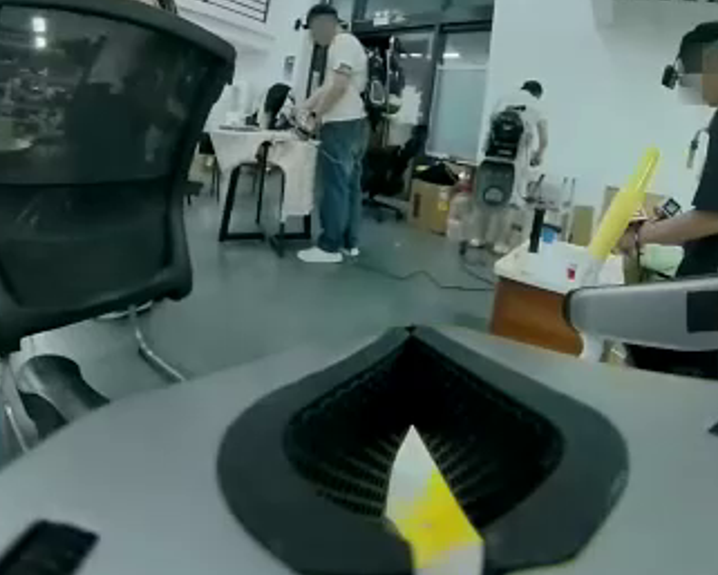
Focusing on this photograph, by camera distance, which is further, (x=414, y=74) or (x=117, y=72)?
(x=414, y=74)

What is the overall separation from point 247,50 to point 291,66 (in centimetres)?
103.4

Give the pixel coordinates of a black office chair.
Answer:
(81, 159)

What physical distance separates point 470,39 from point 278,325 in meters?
4.323

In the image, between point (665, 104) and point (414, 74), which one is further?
point (414, 74)

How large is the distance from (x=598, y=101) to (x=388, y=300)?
296.0 centimetres

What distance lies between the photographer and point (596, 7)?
194.7cm

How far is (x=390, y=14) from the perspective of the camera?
3996 millimetres

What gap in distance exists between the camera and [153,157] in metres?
0.631

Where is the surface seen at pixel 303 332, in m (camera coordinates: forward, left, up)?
(1.518, 0.239, -0.196)

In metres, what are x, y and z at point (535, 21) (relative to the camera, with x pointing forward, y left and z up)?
(2.575, -1.946, 2.798)

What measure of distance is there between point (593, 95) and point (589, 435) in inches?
152.02

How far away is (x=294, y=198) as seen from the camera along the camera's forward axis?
2.008 m

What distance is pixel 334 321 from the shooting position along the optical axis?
1.632 m

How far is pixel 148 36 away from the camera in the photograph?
1.366 ft

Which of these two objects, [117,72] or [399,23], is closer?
[117,72]

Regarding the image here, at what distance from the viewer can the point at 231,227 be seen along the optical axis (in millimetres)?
2457

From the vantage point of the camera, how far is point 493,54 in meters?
3.031
